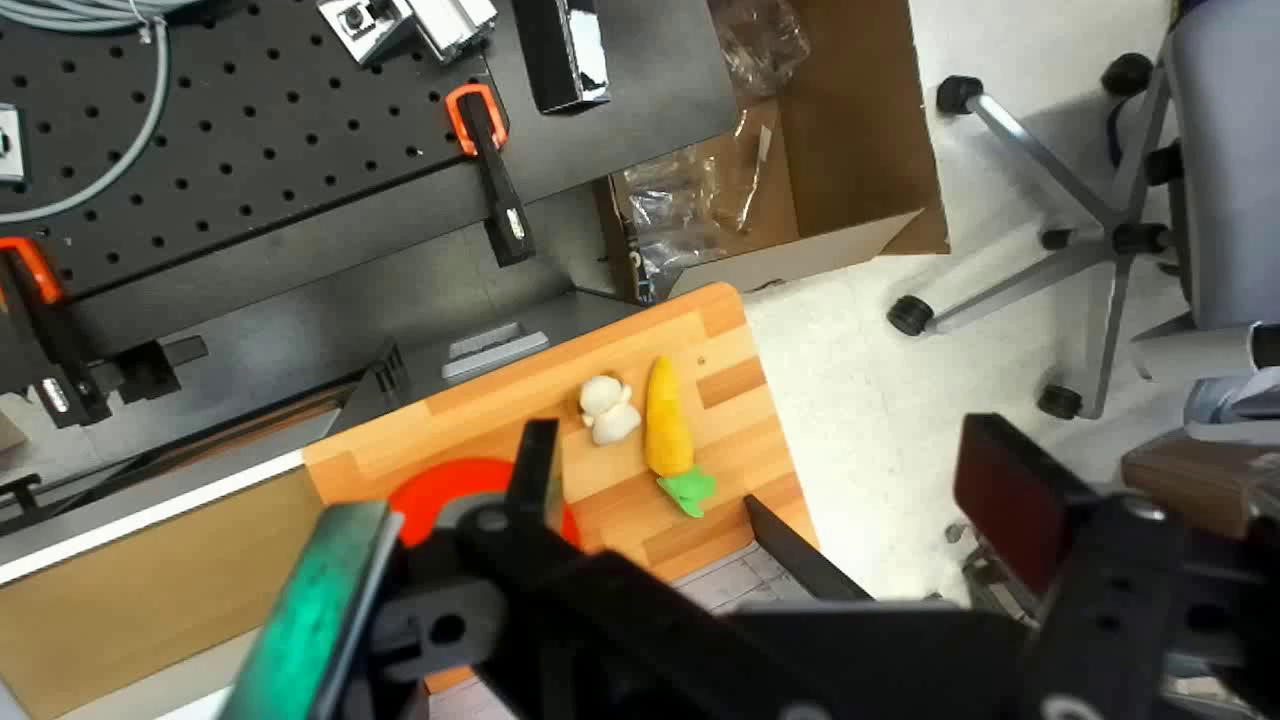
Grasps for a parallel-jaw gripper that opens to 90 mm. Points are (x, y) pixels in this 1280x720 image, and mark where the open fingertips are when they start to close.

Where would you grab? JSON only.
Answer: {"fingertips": [[575, 428], [641, 379]]}

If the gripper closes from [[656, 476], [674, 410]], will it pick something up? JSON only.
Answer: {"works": false, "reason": "too_narrow"}

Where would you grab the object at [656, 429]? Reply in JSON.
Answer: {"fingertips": [[633, 456], [696, 430]]}

